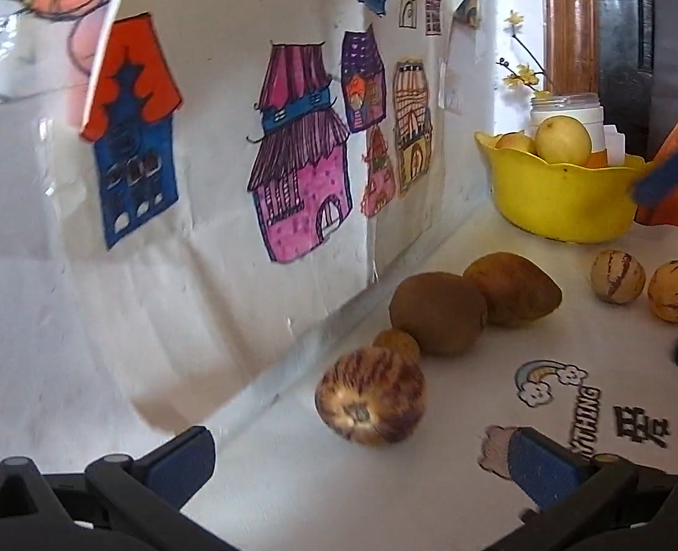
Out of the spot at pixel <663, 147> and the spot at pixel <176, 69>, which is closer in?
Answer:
The spot at pixel <176, 69>.
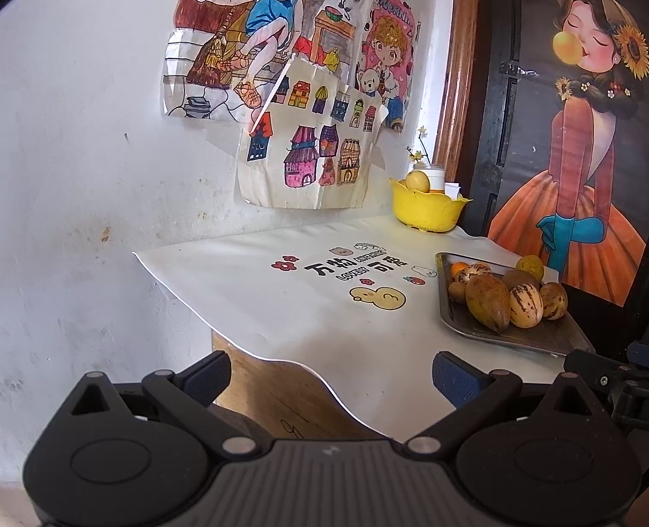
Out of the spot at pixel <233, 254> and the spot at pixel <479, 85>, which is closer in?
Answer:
The spot at pixel <233, 254>.
